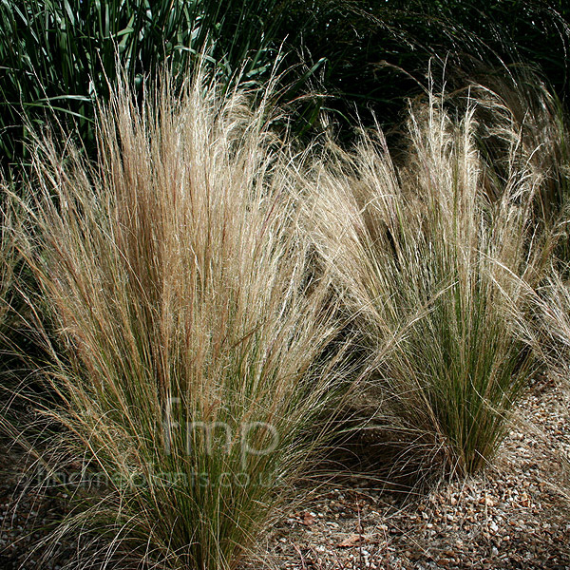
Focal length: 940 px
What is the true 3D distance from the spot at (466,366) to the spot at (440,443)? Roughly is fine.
0.1 m.
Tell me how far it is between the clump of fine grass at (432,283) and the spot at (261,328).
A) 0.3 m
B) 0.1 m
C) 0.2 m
A)
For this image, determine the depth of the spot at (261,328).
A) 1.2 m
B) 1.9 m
A)
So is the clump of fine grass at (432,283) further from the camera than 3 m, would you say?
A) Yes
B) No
B)
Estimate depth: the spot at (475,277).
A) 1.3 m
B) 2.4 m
A)
